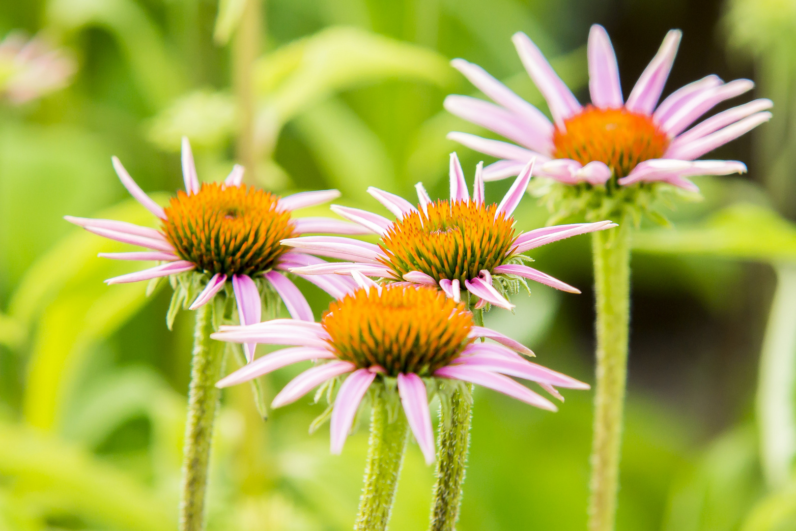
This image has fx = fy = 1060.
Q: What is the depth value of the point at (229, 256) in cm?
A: Approx. 27.9 cm
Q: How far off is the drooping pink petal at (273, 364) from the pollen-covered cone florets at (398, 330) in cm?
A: Approx. 2.9 cm
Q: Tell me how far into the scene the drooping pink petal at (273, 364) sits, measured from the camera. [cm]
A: Approx. 23.6 cm
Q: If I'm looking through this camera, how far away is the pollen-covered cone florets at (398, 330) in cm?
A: Approx. 23.5 cm
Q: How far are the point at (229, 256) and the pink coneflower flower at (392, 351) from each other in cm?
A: Approx. 6.5 cm
